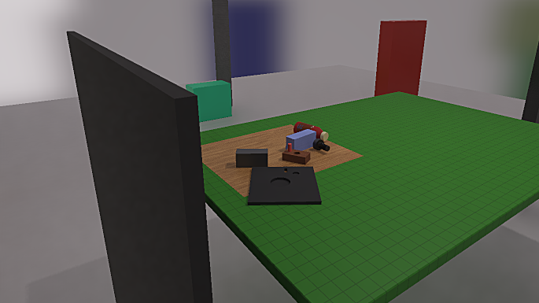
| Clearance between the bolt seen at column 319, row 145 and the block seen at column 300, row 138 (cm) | 1.9 |
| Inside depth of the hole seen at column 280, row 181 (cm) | 0.7 |
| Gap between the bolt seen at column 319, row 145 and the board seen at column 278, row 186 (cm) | 11.6 |
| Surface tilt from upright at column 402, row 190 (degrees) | 90 |
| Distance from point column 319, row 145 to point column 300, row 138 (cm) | 6.9 |
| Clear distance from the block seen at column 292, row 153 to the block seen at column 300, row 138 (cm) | 1.9 |
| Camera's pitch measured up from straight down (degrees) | 67 |
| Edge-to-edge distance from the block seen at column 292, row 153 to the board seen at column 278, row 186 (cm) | 2.9 |
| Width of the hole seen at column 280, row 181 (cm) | 5.4 |
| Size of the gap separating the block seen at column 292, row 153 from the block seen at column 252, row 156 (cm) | 4.6 |
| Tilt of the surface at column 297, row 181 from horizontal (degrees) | 0 |
